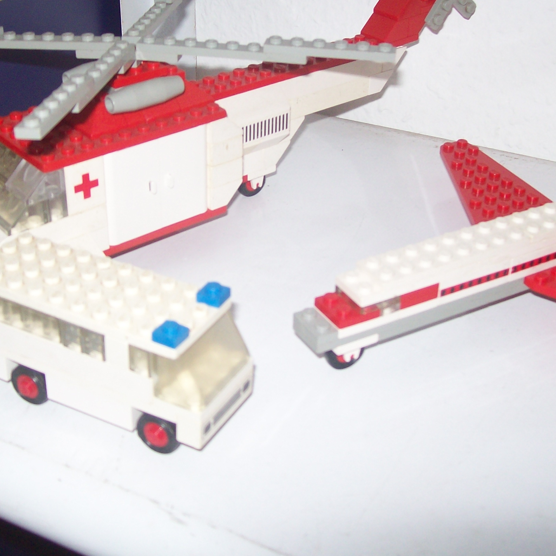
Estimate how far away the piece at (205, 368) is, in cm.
27.7
